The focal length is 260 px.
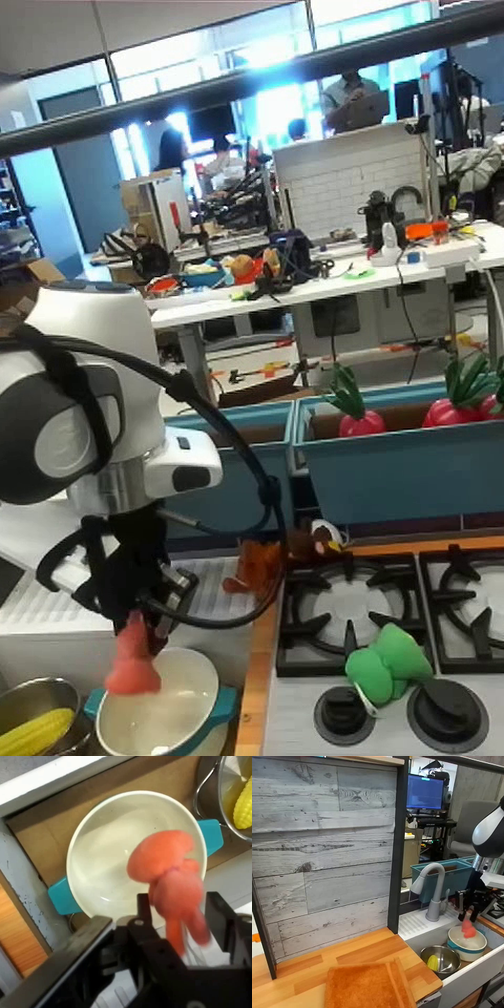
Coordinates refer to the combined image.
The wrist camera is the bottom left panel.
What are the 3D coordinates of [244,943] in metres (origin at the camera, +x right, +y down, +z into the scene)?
(0.046, 0.024, 0.097)

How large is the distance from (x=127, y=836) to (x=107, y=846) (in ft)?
0.07

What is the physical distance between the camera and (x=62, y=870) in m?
0.27

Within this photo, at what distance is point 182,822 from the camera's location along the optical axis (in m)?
0.23

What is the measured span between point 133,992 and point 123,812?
16.6 cm

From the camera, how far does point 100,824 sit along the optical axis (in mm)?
255

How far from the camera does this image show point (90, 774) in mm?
236

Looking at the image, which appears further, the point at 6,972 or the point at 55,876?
the point at 55,876

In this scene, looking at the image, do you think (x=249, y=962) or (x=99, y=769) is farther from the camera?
(x=99, y=769)

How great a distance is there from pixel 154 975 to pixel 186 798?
0.23m

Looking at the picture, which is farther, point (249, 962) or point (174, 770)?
point (174, 770)

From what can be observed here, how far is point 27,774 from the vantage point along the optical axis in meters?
0.18

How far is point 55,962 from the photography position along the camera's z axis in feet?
0.32

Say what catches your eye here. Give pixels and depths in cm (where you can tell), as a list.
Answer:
- white pot (104, 857): 26.8 cm
- red-orange toy (177, 885)

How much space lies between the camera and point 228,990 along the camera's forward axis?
0.264 ft

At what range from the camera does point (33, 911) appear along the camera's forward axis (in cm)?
21.4

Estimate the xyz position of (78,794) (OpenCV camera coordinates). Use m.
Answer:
(-0.046, -0.086, 0.256)
